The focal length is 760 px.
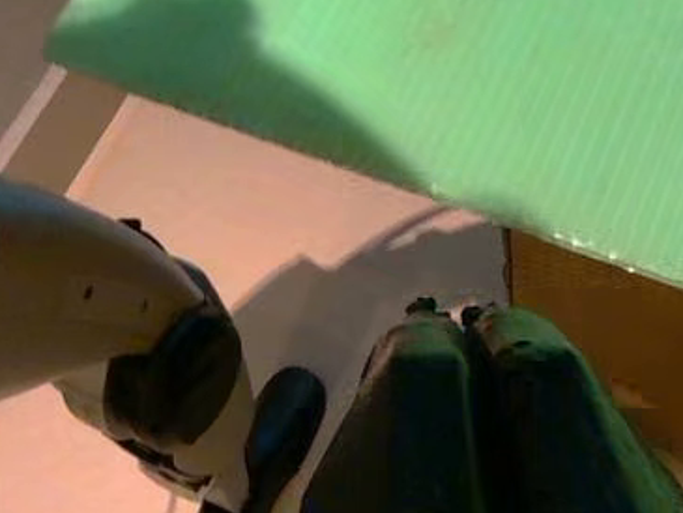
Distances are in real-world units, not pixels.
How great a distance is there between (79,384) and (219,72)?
0.266 meters

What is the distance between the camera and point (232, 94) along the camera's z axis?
15.2 cm

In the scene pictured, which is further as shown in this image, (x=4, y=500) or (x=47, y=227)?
(x=4, y=500)

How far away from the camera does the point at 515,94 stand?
13.6cm

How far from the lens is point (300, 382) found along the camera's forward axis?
0.701 m

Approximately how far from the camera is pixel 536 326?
0.268ft

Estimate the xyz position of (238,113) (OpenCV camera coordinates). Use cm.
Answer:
(-2.0, -2.8, 15.0)

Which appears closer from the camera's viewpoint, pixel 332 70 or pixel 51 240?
pixel 332 70

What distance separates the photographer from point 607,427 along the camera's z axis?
0.212 feet

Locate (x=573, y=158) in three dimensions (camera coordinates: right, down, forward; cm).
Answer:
(4.2, -1.8, 13.0)

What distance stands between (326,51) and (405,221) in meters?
0.583

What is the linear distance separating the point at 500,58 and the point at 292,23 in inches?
1.73

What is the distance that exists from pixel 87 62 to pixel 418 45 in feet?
0.241

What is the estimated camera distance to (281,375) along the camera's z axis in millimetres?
709

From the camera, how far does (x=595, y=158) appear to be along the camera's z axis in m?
0.129

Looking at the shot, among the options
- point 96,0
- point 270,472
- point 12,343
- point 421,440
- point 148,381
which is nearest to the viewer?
point 421,440

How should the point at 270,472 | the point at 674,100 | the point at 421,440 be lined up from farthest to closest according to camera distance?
the point at 270,472 > the point at 674,100 > the point at 421,440

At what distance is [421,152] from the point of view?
0.138 m

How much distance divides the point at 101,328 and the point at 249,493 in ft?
1.286

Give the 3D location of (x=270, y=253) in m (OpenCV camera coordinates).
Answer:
(-0.069, -0.001, 0.760)

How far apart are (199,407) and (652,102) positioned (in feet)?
1.051

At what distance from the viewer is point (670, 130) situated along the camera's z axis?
0.419 feet

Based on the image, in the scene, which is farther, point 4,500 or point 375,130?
point 4,500
